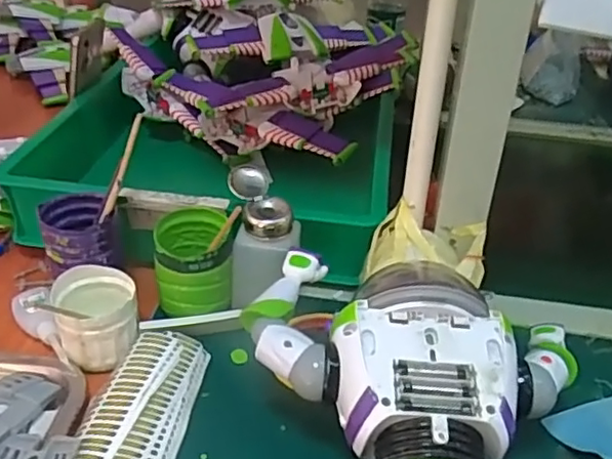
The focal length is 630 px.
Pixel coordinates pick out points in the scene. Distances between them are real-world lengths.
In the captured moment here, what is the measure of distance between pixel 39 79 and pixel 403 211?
0.675m

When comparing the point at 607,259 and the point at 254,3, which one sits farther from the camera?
the point at 607,259

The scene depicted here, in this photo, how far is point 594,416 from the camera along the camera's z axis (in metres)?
0.474

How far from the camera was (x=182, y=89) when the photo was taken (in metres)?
0.811

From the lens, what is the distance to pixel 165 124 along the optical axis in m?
0.816

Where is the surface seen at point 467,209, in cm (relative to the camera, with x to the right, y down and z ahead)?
(13.3, -1.6, 51.6)

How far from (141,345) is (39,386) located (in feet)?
0.268

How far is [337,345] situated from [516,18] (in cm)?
25.1

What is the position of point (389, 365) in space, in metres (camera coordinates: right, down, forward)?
(0.051, 0.084, 0.389)

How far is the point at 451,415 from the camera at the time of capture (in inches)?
14.64

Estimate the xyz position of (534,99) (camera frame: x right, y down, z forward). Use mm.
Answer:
(370, -210, 1017)

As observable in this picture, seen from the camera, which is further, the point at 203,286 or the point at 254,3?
the point at 254,3

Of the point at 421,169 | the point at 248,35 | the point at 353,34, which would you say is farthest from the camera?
the point at 353,34

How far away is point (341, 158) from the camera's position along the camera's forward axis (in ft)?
2.361

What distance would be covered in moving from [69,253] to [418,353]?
0.293m

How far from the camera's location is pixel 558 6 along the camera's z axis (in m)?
0.416

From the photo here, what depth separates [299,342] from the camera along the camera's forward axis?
41.6 cm

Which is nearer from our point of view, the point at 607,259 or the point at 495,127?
the point at 495,127

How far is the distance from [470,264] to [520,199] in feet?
3.561

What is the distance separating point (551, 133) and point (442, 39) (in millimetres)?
557

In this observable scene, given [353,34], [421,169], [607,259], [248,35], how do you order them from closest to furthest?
[421,169] < [248,35] < [353,34] < [607,259]

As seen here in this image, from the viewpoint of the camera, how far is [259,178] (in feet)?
1.707

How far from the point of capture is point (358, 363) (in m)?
0.390
